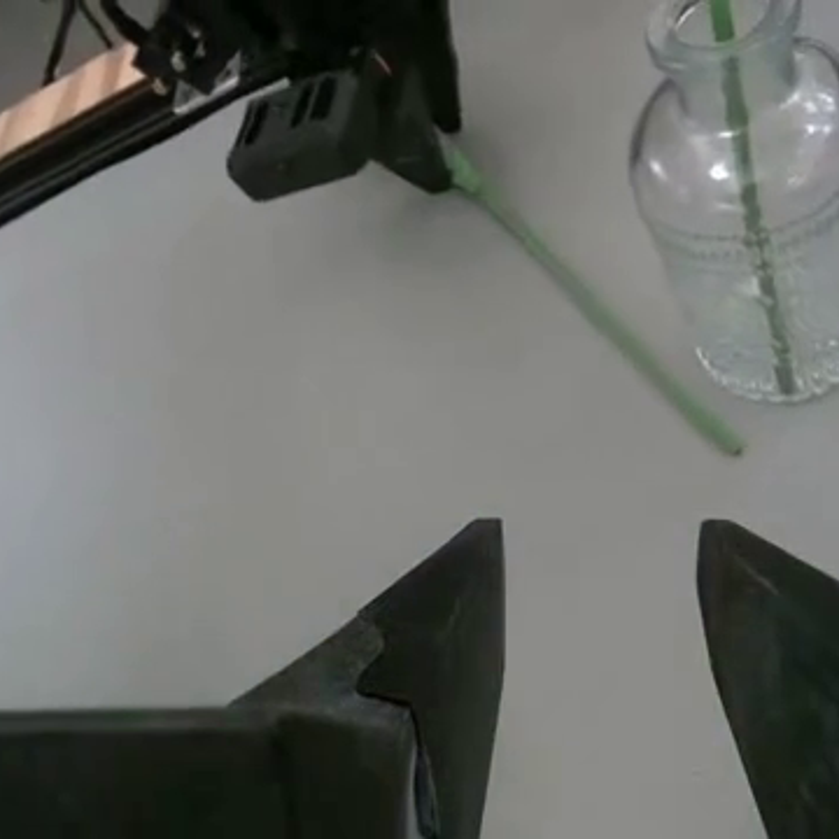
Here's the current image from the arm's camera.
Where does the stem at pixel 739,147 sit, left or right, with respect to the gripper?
I'd say right.
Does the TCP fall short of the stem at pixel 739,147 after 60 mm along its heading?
Yep.
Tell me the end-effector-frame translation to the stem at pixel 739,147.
Move 39 mm right, 57 mm up and 93 mm forward.
